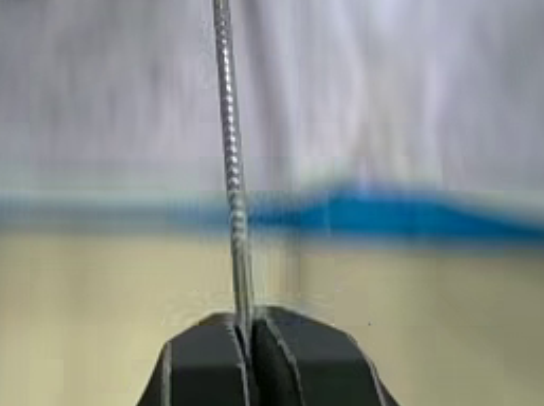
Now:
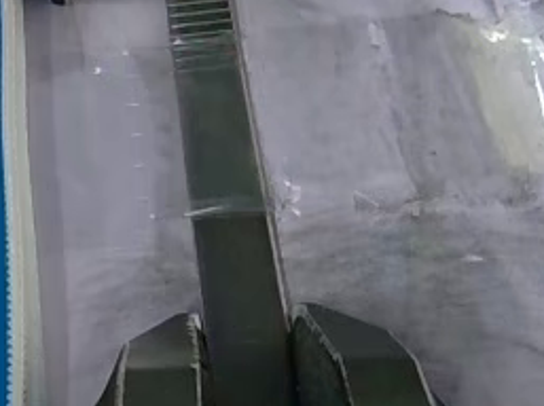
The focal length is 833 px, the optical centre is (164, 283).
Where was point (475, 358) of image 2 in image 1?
out of view
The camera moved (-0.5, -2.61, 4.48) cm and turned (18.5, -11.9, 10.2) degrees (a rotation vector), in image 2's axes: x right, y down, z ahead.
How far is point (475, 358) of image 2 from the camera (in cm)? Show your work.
Match in image 1: out of view, so can't triangulate
Estimated depth ≈ 10.1 cm
